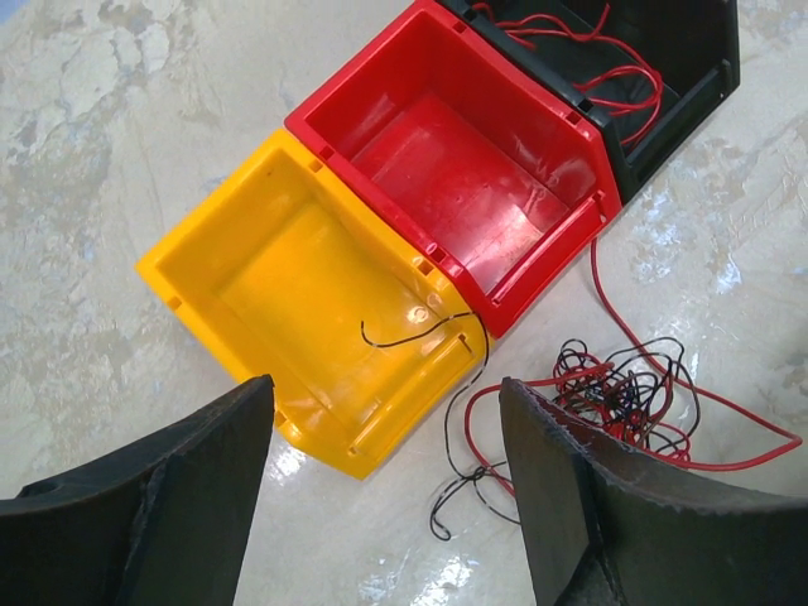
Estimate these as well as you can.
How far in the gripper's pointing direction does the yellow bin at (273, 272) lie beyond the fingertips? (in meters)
About 0.174 meters.
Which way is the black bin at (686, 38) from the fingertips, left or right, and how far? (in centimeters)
Right by 19.0 centimeters.
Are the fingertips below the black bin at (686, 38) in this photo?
Yes.
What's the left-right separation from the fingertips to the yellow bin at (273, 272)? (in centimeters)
Left by 9.0 centimeters.
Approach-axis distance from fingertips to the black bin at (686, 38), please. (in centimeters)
About 26.3 centimeters.
